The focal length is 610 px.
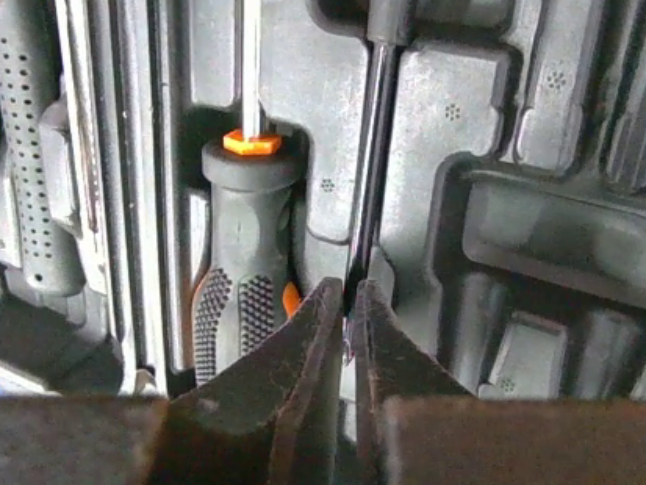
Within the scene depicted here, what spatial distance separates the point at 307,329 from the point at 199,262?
7.2 cm

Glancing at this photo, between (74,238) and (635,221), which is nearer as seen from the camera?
(635,221)

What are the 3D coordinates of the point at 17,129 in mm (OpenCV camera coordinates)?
(-96, -36, 199)

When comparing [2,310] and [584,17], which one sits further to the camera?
[2,310]

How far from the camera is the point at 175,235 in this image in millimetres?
172

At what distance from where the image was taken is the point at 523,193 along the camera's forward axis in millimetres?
139

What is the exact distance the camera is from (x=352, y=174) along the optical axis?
141 millimetres

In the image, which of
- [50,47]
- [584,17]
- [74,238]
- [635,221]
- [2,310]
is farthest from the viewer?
[2,310]

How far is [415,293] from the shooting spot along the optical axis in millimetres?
145

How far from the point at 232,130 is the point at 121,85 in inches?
1.23

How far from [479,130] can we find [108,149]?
0.334 feet

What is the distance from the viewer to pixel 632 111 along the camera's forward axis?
0.355 feet

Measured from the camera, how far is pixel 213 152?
0.15 meters

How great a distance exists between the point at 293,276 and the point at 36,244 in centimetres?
10.1

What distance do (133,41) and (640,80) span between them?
0.12 meters

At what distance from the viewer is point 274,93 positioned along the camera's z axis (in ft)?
0.47

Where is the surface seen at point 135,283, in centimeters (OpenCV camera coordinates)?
(-5.5, 1.2, 18.5)

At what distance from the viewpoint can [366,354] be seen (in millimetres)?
97

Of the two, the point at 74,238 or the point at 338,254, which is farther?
the point at 74,238

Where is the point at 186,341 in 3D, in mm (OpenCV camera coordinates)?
(-40, 29, 185)

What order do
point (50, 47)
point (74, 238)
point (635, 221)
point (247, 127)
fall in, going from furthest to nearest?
point (74, 238) → point (50, 47) → point (247, 127) → point (635, 221)

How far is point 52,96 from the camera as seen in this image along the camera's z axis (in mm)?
192

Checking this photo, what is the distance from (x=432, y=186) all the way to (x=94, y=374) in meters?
0.16
